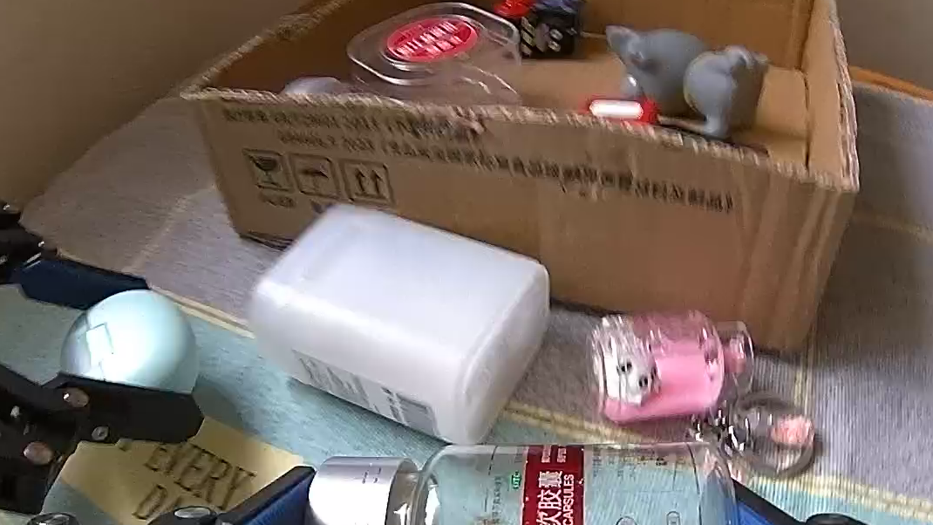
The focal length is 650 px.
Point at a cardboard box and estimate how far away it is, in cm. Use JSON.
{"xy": [635, 216], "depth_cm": 19.9}
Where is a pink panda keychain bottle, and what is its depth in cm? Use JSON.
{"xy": [659, 365], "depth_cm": 19.6}
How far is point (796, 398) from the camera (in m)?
0.213
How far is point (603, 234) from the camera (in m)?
0.209
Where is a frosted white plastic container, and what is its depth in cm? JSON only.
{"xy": [417, 323], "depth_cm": 19.0}
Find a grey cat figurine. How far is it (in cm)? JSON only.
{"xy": [722, 86], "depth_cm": 26.6}
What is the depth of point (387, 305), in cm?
19.5
